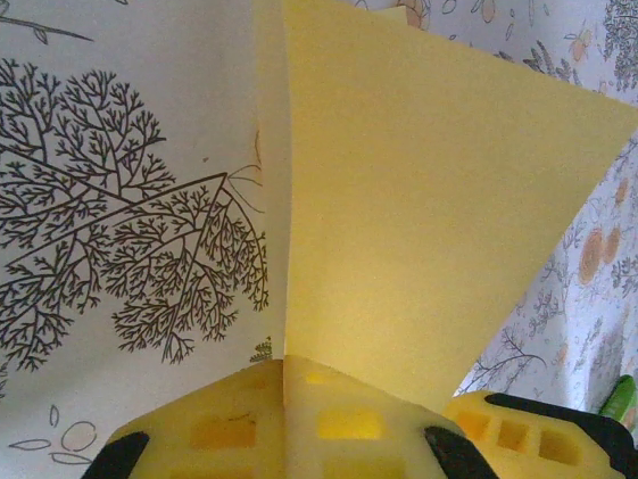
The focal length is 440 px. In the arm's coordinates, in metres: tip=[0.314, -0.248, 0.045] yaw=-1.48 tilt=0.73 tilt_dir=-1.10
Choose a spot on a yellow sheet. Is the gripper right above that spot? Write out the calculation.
Yellow sheet: pixel (447, 160)
Where the gripper would land: (216, 334)
Gap right in the image ≈ 0.072 m
Gap up in the image ≈ 0.042 m
Image right, in the arm's axes = (cos(yaw), sin(yaw)) = (cos(-1.48), sin(-1.48)) = (0.091, -0.996)
Image up, in the arm's axes = (-sin(yaw), cos(yaw)) = (0.996, 0.091)
Move = gap right × image right + gap up × image up = 0.072 × (0.091, -0.996) + 0.042 × (0.996, 0.091) = (0.048, -0.068) m
Target = tip + move = (0.314, -0.248) + (0.048, -0.068) = (0.362, -0.316) m
Distance to move = √(0.048² + (-0.068)²) = 0.083 m
Lined up (within 0.02 m)? 0.083 ≥ 0.02, so no
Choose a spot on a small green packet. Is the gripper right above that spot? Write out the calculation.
Small green packet: pixel (619, 407)
Where the gripper would land: (216, 334)
Gap right in the image ≈ 0.380 m
Gap up in the image ≈ -0.188 m
Image right, in the arm's axes = (cos(yaw), sin(yaw)) = (cos(-1.48), sin(-1.48)) = (0.091, -0.996)
Image up, in the arm's axes = (-sin(yaw), cos(yaw)) = (0.996, 0.091)
Move = gap right × image right + gap up × image up = 0.380 × (0.091, -0.996) + (-0.188) × (0.996, 0.091) = (-0.153, -0.396) m
Target = tip + move = (0.314, -0.248) + (-0.153, -0.396) = (0.161, -0.644) m
Distance to move = √((-0.153)² + (-0.396)²) = 0.425 m
Lined up (within 0.02 m)? 0.425 ≥ 0.02, so no
